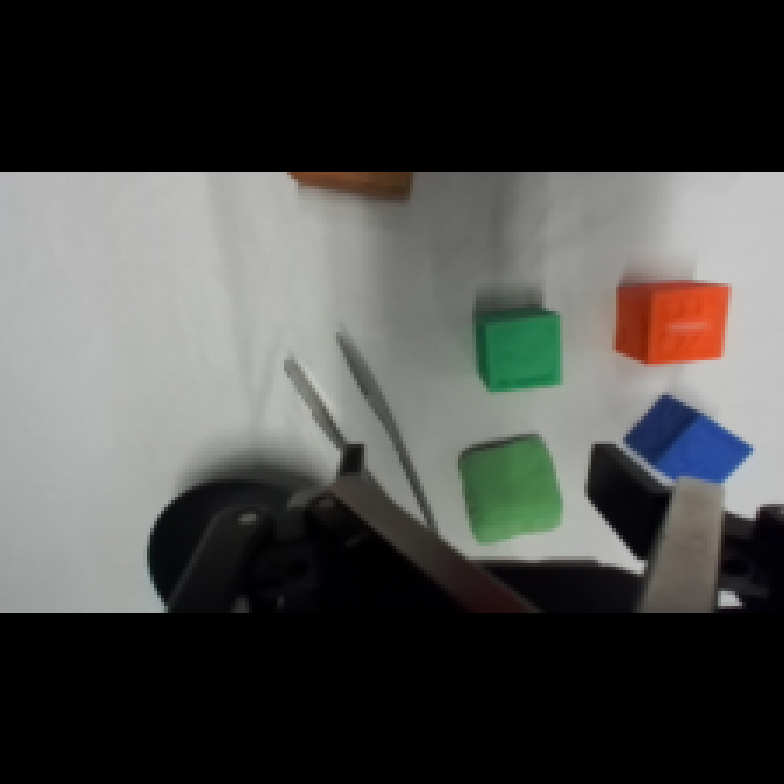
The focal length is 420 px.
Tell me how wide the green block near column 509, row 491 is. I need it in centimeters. Around 8.2 centimeters across.
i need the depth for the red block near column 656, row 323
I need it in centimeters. About 31.6 centimeters.
